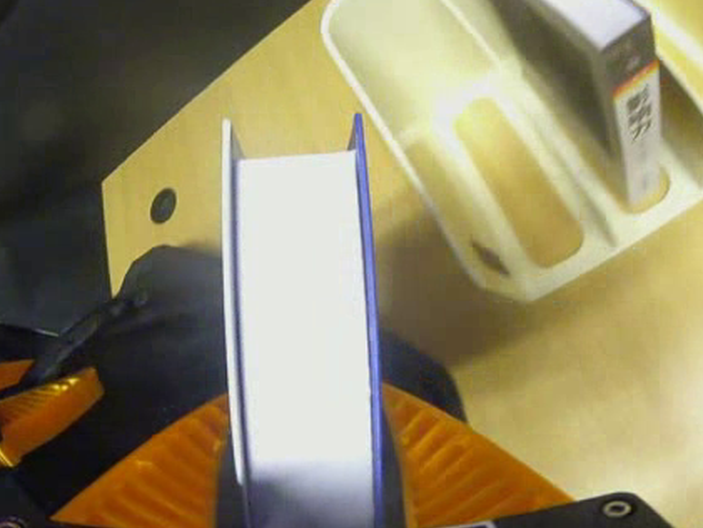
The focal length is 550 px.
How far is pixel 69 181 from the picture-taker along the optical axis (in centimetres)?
75.3

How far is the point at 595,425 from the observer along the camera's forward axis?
35.6 centimetres

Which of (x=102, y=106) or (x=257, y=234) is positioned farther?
(x=102, y=106)

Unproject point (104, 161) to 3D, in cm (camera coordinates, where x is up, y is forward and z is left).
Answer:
(16.8, 74.1, 37.5)

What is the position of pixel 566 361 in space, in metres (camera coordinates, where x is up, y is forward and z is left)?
(-0.089, 0.378, -0.162)

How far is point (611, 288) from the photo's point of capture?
36.9 centimetres

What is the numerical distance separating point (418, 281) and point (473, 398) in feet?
0.404

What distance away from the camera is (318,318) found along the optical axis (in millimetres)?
128

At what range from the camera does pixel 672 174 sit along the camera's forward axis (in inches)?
13.57

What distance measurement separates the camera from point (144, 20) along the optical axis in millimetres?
504

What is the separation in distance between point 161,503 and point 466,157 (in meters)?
0.409

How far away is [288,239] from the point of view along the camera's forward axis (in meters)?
0.131

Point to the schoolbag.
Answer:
(152, 321)

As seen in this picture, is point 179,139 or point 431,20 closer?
point 431,20

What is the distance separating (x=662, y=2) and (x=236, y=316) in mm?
438

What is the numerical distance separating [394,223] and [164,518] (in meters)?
0.415

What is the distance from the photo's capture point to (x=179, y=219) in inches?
26.10

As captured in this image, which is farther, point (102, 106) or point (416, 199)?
point (102, 106)
